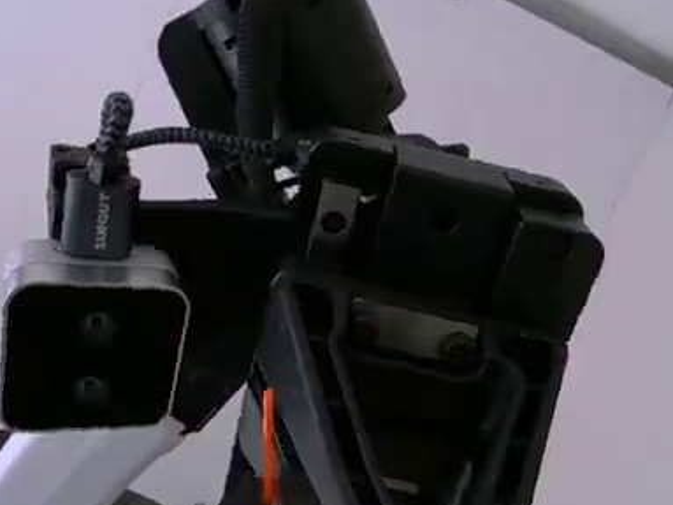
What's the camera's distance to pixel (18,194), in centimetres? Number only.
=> 82.0
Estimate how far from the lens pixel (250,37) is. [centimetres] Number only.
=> 20.6
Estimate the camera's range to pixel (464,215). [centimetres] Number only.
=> 15.4
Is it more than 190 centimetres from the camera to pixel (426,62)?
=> No
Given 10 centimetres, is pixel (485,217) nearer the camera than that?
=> No
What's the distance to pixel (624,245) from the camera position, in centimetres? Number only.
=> 83.6
